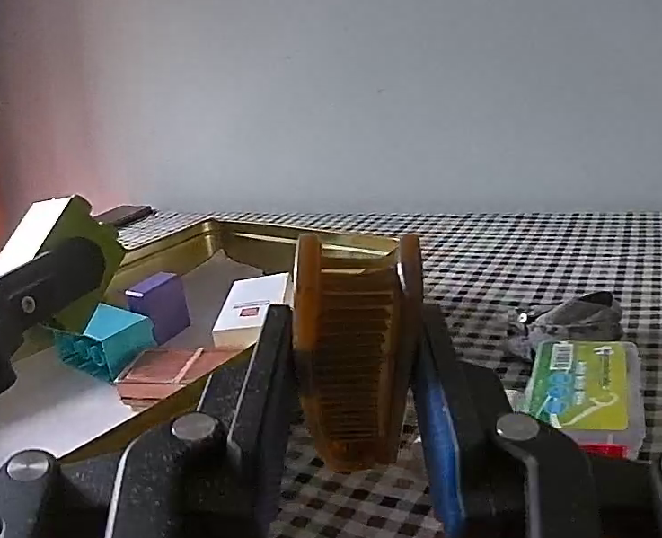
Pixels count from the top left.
Checking the amber comb at (354, 351) against the green-labelled box at (587, 392), the farther from the camera turns out to be the green-labelled box.
Of the surface at (47, 85) and the surface at (288, 178), the one sitting further away is the surface at (47, 85).
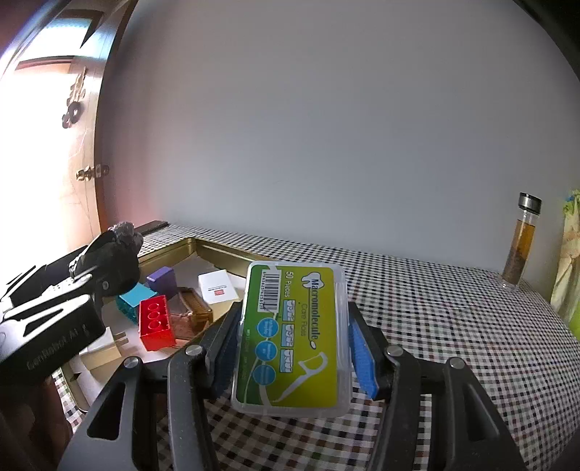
Checking the clip at (126, 230) against the floss pick box at (292, 337), the farther from the camera turns out to be the clip.
Of the tray at (221, 254) and the table at (453, 326), the one sitting further away is the tray.
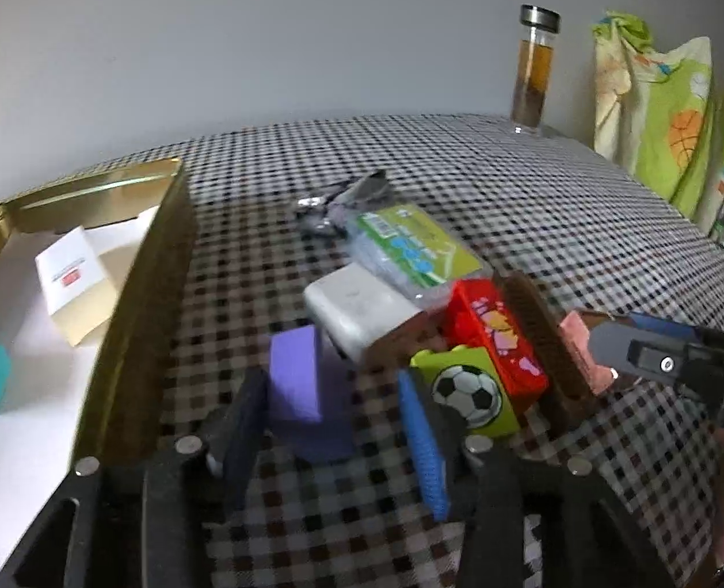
Checking the white case at (354, 310) against the green football block at (469, 396), the farther from the camera turns out to be the white case.
Of the purple block at (303, 385) and the brown comb at (533, 321), the one sitting further away is the brown comb.
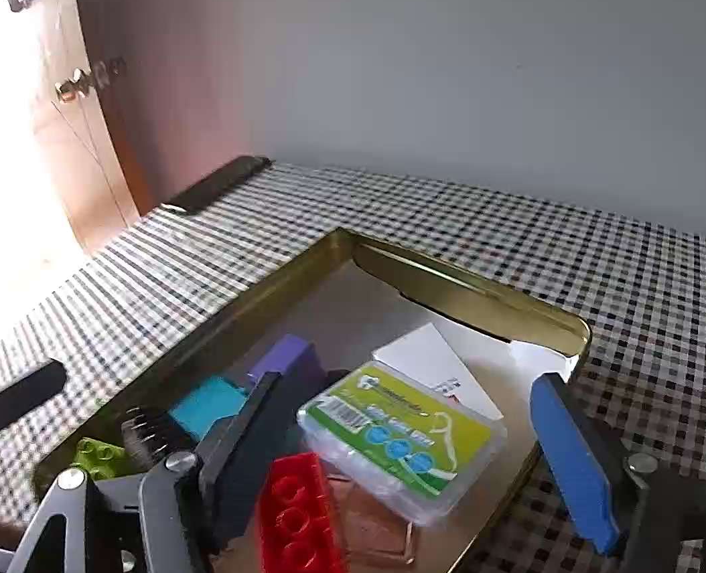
Checking the surface at (619, 232) against the gold tin at (472, 292), the farther from the camera turns out to be the surface at (619, 232).
Of the red brick at (301, 523) and the surface at (539, 308), the one sitting further away is the surface at (539, 308).
